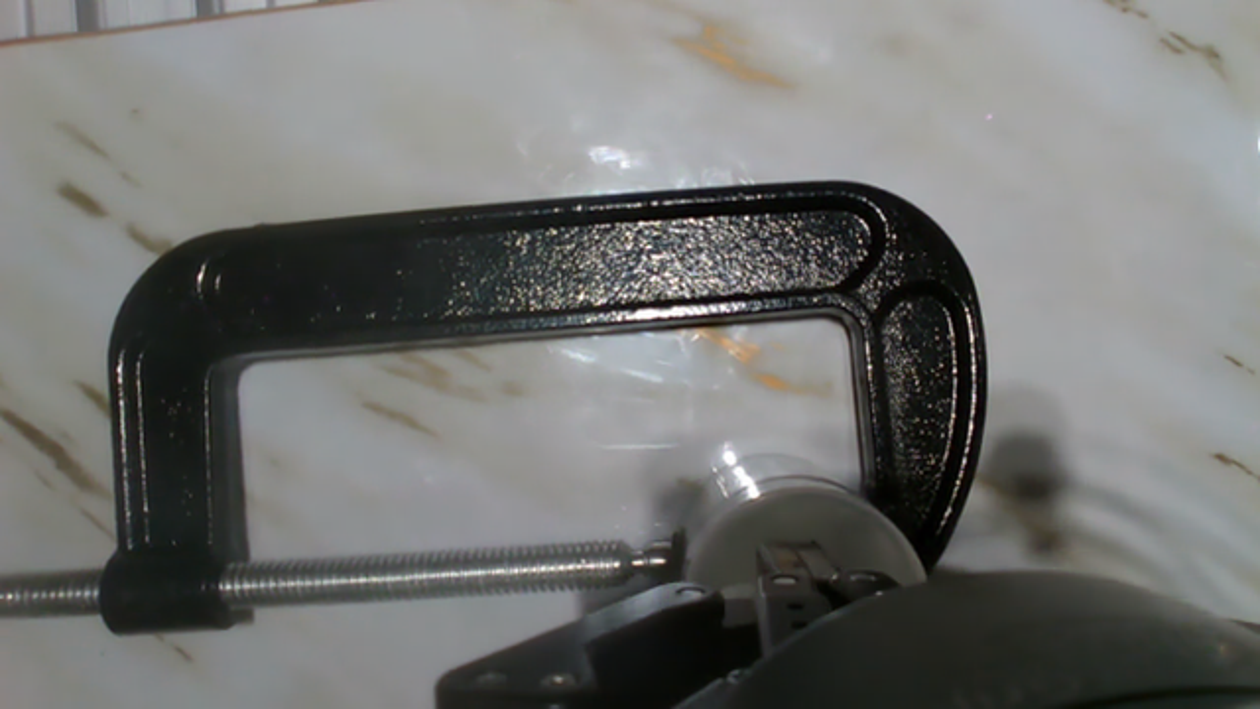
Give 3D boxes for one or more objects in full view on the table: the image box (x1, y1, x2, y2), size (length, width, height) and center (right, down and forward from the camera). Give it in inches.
1. black metal C-clamp: [98, 183, 984, 632], [11.5, 5.2, 1.0], [-1.2, 0.5, 12.0] in

